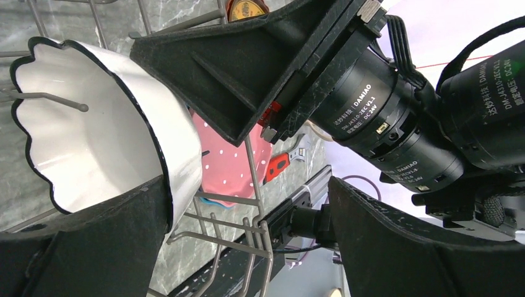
Suppose the photo fades out column by column, beginning on the right. Is the white scalloped bowl at (101, 150) gone before the middle of the picture? -> No
After a horizontal flip of this frame, like a selfie preview, where would the white scalloped bowl at (101, 150) appear: left or right? -> Right
